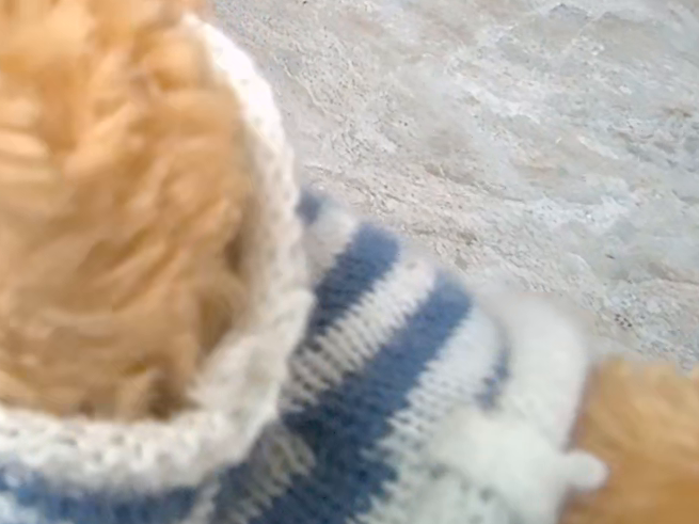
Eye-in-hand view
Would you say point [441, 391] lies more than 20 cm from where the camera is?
No.
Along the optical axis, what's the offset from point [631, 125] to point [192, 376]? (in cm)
-32.2
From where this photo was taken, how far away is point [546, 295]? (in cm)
31.8
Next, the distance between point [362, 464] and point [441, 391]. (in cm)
1.2
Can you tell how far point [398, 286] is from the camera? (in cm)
9.6
